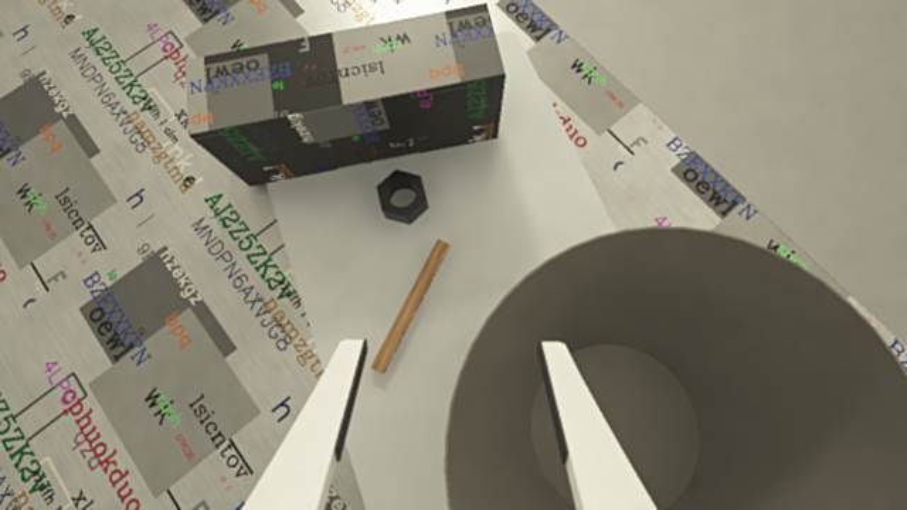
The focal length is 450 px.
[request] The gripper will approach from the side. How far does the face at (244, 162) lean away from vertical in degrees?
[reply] 0°.
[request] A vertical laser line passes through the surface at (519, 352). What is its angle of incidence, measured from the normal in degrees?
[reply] 61°.
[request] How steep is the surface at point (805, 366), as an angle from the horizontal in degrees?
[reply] 66°.
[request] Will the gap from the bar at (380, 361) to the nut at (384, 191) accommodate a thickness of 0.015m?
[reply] Yep.
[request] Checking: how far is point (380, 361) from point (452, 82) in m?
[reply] 0.180m.
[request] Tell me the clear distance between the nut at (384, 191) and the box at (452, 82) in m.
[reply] 0.017m.
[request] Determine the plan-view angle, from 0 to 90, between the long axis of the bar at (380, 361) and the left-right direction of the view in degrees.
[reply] 63°.
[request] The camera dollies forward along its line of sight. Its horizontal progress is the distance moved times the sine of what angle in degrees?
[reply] 14°.
